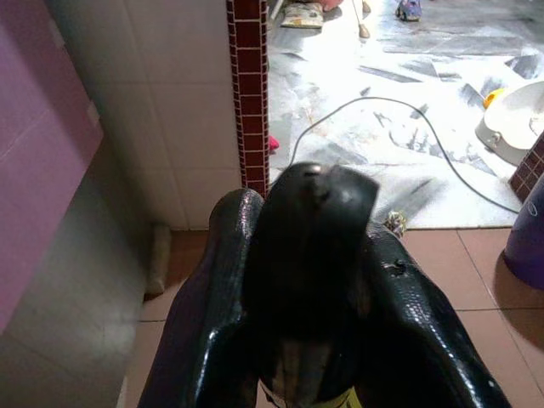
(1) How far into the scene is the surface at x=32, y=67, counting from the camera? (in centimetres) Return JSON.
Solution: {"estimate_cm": 47.5}
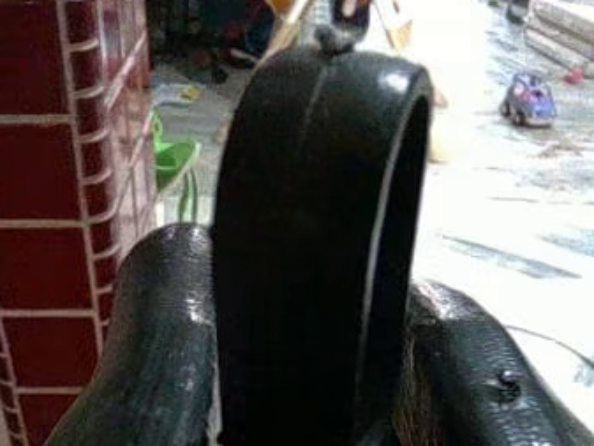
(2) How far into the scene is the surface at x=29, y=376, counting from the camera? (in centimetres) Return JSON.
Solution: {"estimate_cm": 35.3}
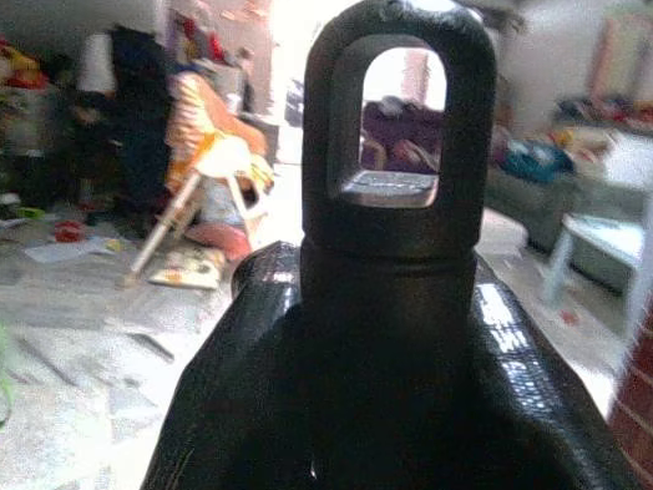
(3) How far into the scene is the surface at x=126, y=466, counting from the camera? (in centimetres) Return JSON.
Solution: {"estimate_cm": 115.7}
